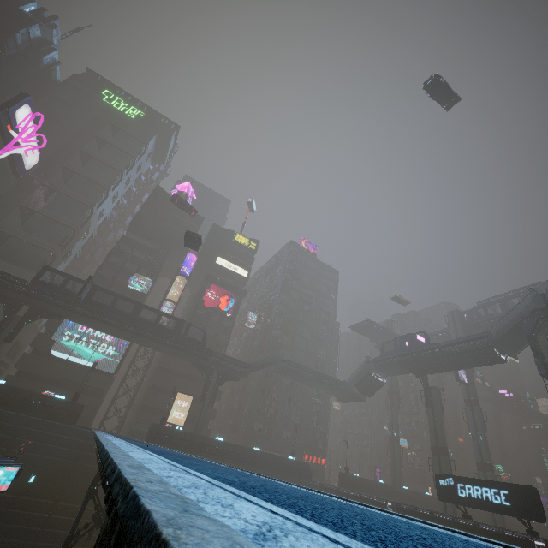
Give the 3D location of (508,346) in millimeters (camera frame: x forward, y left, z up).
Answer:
(32938, -28151, -8698)

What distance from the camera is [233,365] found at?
41094mm

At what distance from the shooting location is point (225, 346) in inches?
2008

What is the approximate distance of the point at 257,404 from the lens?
49344mm

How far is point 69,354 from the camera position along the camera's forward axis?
39.5 m

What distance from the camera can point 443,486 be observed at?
24.5 meters

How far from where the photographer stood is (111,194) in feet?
202

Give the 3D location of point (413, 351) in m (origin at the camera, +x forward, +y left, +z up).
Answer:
(40.16, -20.39, -11.36)

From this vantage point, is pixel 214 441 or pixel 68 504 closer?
pixel 68 504

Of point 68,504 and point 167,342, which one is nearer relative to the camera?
point 68,504

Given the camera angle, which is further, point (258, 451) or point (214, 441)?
point (258, 451)

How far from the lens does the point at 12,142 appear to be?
44.3m

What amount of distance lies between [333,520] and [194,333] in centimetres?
5239

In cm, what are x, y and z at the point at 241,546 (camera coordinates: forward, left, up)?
(76, 9, -75)

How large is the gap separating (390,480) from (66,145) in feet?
361

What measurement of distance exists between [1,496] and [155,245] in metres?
39.8

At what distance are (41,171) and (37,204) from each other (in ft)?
25.2

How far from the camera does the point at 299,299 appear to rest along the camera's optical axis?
67500mm

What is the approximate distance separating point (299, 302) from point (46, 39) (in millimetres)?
87350

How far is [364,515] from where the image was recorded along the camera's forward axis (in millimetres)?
3082

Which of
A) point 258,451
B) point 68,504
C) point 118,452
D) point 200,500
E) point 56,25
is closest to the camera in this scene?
point 200,500

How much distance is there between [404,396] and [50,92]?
118137mm

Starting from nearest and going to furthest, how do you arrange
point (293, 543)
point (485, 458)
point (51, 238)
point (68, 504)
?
point (293, 543)
point (68, 504)
point (485, 458)
point (51, 238)
